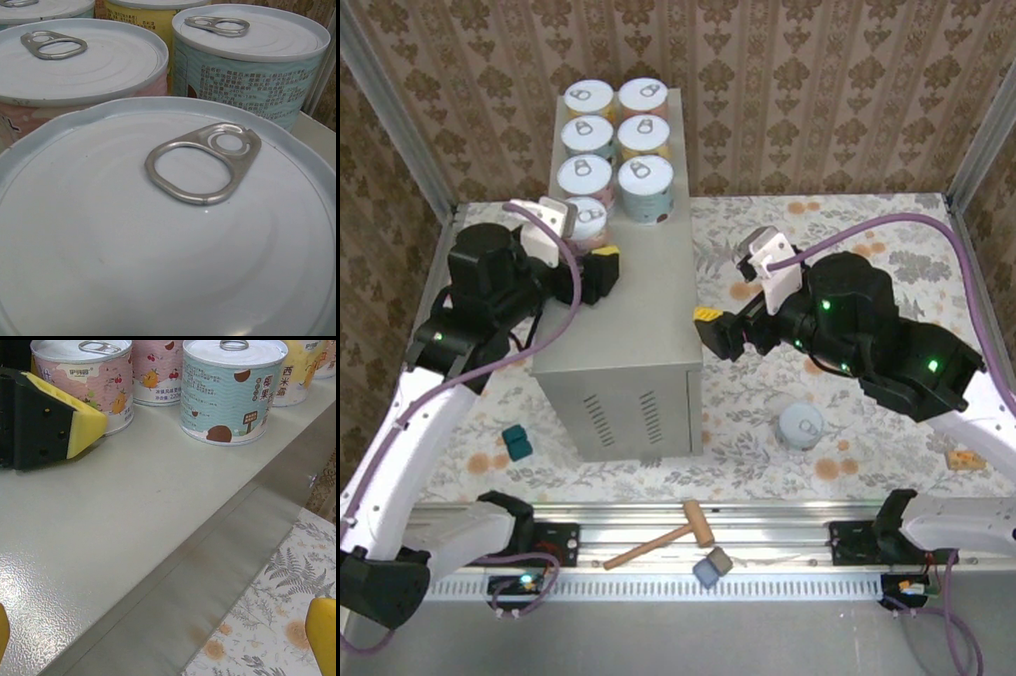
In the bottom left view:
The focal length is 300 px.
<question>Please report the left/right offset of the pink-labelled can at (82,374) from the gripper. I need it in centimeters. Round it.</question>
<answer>5 cm to the left</answer>
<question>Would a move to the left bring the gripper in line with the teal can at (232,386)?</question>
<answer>No</answer>
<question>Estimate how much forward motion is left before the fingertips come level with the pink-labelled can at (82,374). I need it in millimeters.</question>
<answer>152 mm</answer>
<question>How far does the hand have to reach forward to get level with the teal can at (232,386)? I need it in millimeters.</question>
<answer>147 mm</answer>
